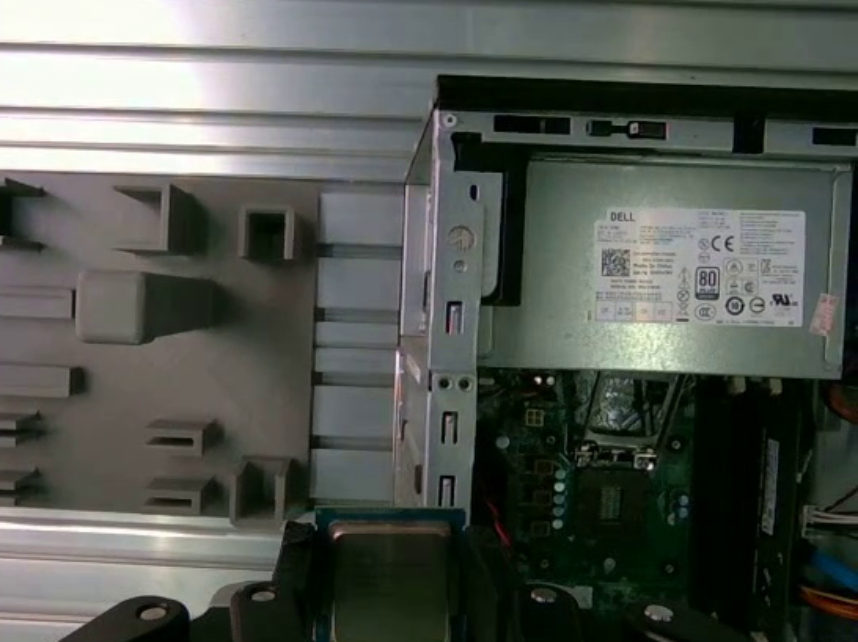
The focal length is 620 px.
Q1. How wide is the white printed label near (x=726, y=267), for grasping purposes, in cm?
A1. Close to 4.1 cm.

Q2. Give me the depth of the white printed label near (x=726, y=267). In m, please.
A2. Estimated at 0.226 m.

